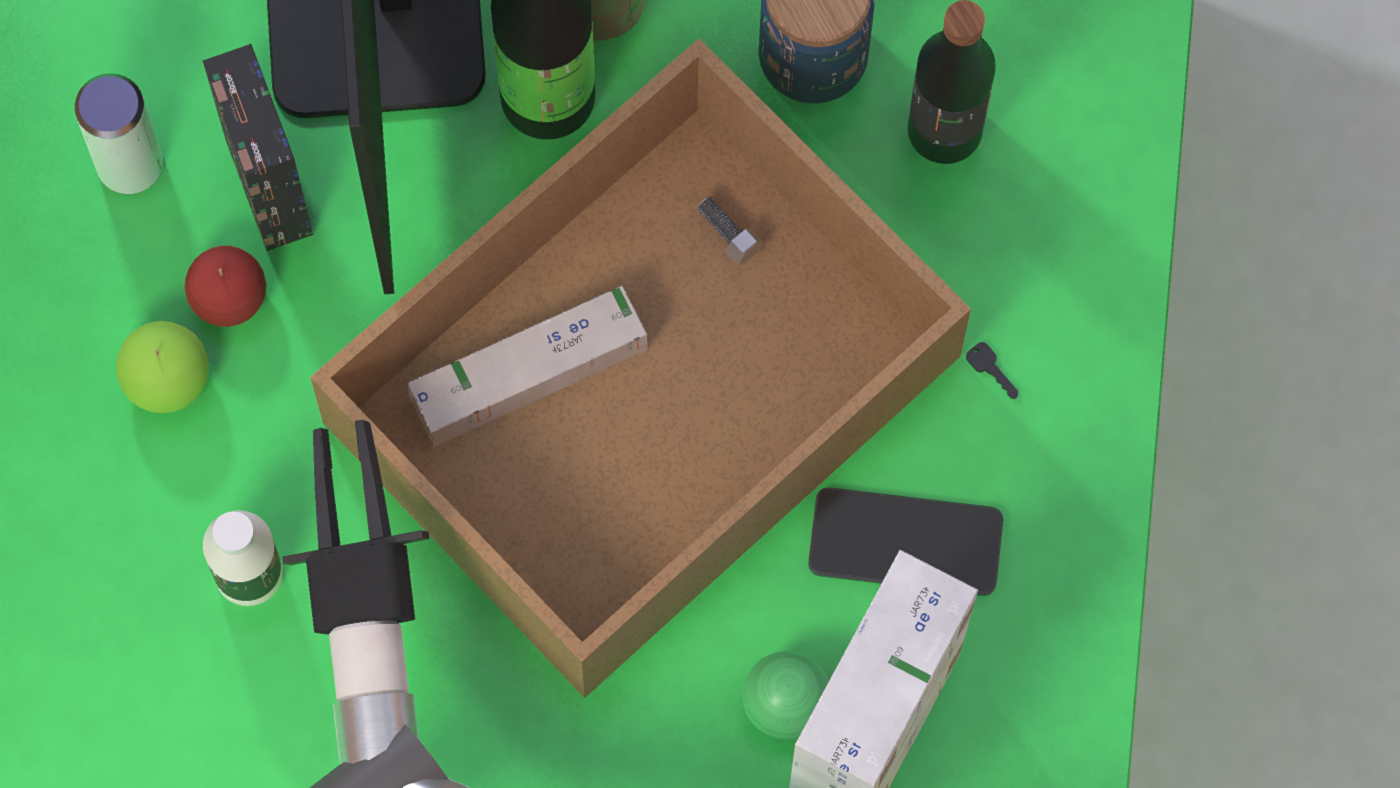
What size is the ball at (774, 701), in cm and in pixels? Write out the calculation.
True size ≈ 6.4 cm
Edge pixels: (760, 730), (800, 654)
Apparent size = √((800 − 760)² + (730 − 654)²) = 86 px
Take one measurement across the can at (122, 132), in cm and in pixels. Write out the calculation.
True size ≈ 5.1 cm
Edge pixels: (87, 144), (151, 123)
Apparent size = √((151 − 87)² + (144 − 123)²) = 67 px
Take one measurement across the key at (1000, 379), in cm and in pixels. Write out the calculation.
True size ≈ 5.3 cm
Edge pixels: (972, 347), (1016, 397)
Apparent size = √((1016 − 972)² + (397 − 347)²) = 67 px
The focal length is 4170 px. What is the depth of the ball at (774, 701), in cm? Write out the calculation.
Distance from the camera = focal length × true size ÷ apparent size = 4170 × 6.4 ÷ 86 = 310.3 cm
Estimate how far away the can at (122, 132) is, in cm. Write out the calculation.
Distance from the camera = focal length × true size ÷ apparent size = 4170 × 5.1 ÷ 67 = 317.4 cm
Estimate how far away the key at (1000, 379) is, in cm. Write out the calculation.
Distance from the camera = focal length × true size ÷ apparent size = 4170 × 5.3 ÷ 67 = 329.9 cm
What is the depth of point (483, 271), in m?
3.217
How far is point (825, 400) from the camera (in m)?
3.250
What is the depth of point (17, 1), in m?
3.346
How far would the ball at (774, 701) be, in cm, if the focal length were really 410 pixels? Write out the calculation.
Distance from the camera = focal length × true size ÷ apparent size = 410 × 6.4 ÷ 86 = 30.5 cm
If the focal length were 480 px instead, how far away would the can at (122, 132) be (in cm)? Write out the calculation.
Distance from the camera = focal length × true size ÷ apparent size = 480 × 5.1 ÷ 67 = 36.5 cm
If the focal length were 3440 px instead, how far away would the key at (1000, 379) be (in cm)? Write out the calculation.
Distance from the camera = focal length × true size ÷ apparent size = 3440 × 5.3 ÷ 67 = 272.1 cm
